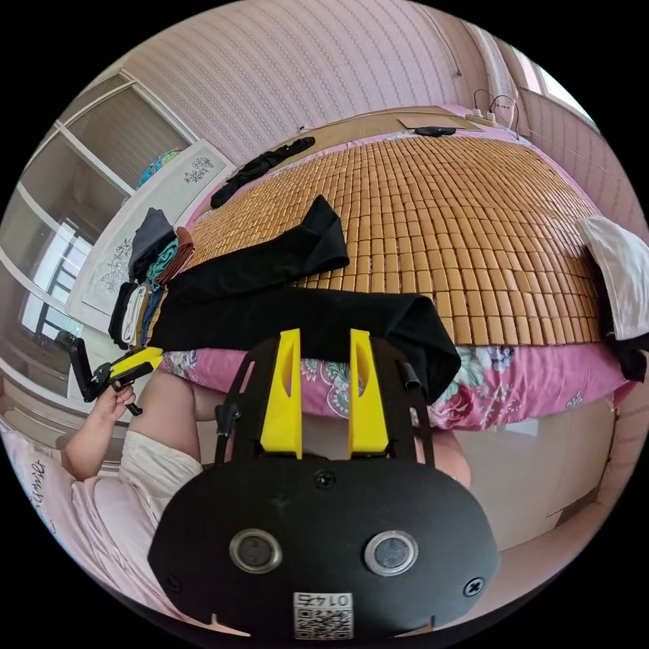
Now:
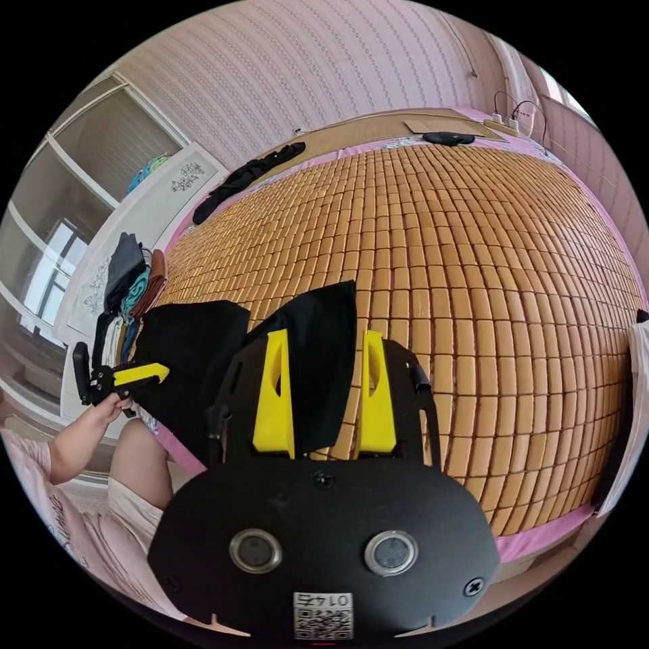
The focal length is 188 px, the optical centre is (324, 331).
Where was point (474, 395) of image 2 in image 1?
[465, 249]
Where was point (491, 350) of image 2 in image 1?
[469, 231]
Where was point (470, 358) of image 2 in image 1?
[458, 234]
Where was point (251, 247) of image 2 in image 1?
[290, 207]
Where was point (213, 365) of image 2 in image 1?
[274, 273]
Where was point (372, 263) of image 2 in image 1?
[390, 201]
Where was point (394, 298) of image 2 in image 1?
[407, 214]
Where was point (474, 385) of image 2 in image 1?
[464, 245]
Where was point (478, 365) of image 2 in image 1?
[463, 237]
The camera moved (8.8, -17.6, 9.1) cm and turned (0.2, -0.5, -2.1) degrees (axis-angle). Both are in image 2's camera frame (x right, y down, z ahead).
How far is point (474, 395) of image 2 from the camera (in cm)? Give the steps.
Same point in image 1: (465, 249)
Lens distortion: too large to triangulate
Depth ≈ 13.6 cm
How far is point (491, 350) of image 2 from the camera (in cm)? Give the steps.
Same point in image 1: (469, 231)
Lens distortion: too large to triangulate
Depth ≈ 14.2 cm
